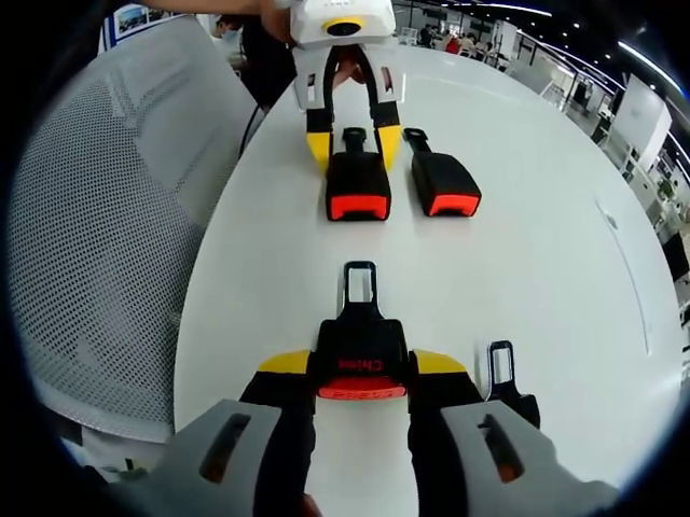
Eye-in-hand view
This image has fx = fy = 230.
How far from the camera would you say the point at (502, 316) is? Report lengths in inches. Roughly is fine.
Looks like 6in.
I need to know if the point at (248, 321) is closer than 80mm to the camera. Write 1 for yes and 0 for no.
0
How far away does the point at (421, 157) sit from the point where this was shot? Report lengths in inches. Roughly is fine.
Approximately 8in.
